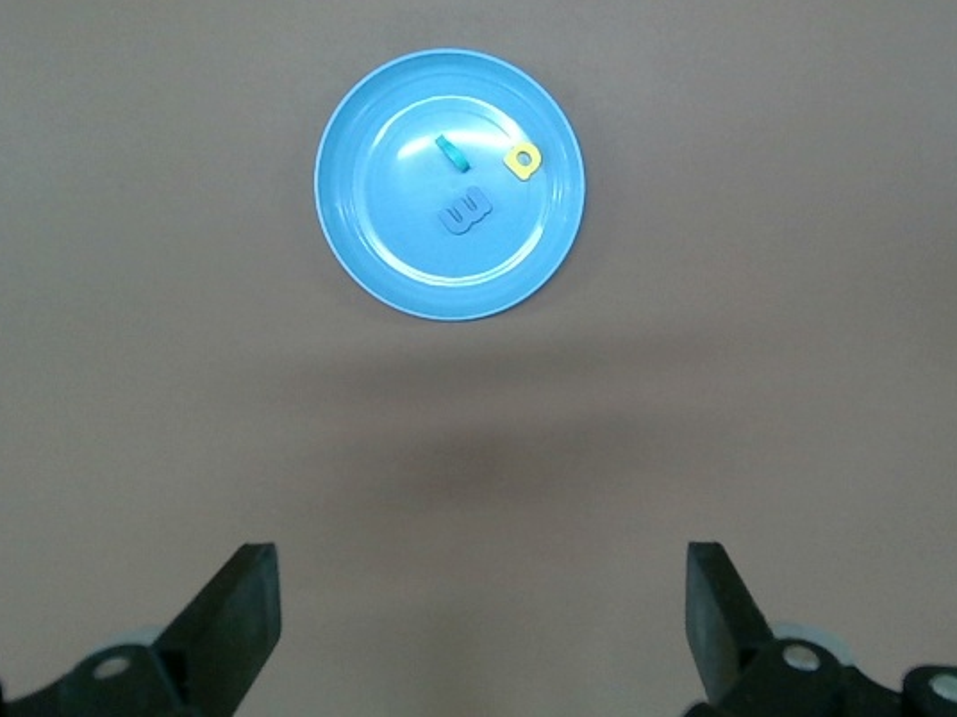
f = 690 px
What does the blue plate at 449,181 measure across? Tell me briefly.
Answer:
The width of the blue plate at 449,181 is 0.197 metres.
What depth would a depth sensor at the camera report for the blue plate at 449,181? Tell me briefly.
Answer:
From the viewpoint of this photo, the blue plate at 449,181 is 0.522 metres away.
